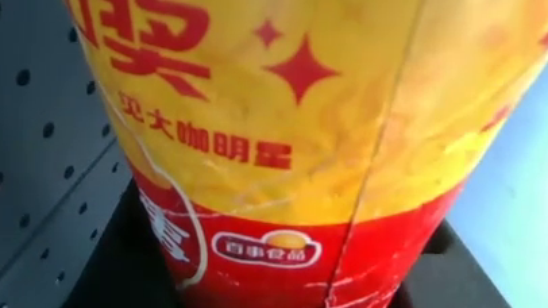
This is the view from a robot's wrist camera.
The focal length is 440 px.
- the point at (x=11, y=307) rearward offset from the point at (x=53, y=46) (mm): 23
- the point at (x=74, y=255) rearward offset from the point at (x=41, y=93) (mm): 53
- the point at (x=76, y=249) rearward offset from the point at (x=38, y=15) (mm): 64
